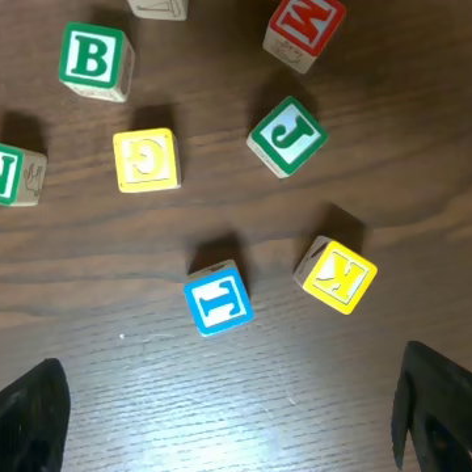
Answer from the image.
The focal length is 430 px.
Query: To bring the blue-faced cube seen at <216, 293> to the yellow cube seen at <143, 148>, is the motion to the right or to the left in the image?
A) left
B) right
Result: A)
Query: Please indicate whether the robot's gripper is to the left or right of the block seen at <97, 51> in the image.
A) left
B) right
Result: B)
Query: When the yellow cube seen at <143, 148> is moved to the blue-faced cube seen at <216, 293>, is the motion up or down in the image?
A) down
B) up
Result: A)
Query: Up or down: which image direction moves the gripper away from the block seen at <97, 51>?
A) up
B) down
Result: B)
